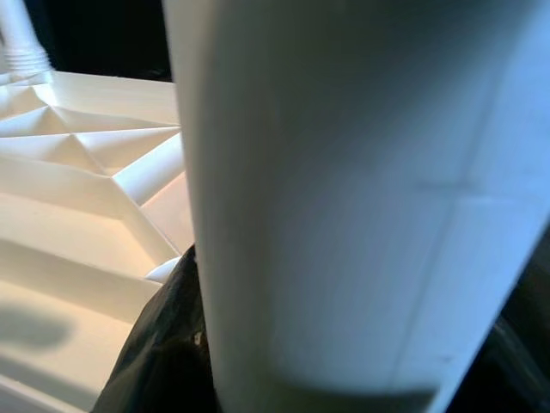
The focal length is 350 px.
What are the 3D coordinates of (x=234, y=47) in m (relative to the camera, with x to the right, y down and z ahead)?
(-0.005, -0.020, 0.045)

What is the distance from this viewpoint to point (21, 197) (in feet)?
0.739

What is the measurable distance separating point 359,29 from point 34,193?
0.249 m

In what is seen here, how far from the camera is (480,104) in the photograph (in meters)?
0.044

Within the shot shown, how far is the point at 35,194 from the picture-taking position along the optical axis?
22.5cm

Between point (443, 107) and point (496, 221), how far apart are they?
0.020 metres

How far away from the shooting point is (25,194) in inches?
8.86

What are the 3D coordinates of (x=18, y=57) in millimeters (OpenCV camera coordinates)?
(-345, -195, 464)

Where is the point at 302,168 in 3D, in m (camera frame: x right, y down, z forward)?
(0.004, -0.005, 0.046)

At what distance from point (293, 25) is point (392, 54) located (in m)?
0.012

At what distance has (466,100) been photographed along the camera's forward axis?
0.044 meters

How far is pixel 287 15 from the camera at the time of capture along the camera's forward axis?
41 mm

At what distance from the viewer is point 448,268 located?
0.052 m

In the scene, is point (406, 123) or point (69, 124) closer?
point (406, 123)

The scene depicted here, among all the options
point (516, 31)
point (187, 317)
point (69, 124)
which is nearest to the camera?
point (516, 31)

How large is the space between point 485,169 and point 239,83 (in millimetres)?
35

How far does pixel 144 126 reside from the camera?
0.335 m

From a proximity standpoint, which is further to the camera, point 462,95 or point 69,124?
point 69,124

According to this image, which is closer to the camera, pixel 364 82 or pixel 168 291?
pixel 364 82

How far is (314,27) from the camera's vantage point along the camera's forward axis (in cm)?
4.1

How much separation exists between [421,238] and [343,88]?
0.078ft

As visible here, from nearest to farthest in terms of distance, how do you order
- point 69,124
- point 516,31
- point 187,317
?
point 516,31, point 187,317, point 69,124
